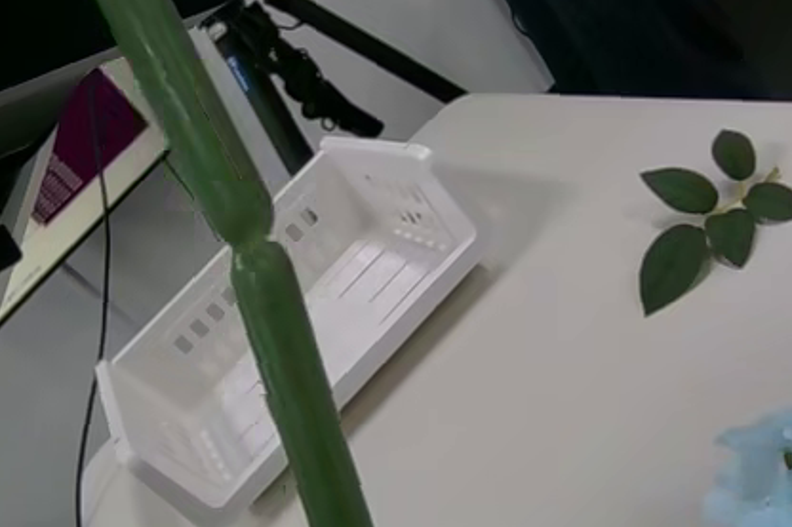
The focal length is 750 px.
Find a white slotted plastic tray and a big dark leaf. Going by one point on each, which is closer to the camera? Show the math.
White slotted plastic tray: at (368, 246), depth ≈ 84.6 cm
Big dark leaf: at (673, 261), depth ≈ 52.0 cm
Depths: 52.0 < 84.6
Closer to the camera: big dark leaf
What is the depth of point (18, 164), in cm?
19.9
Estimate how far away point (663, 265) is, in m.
0.523
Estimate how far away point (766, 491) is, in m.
0.290
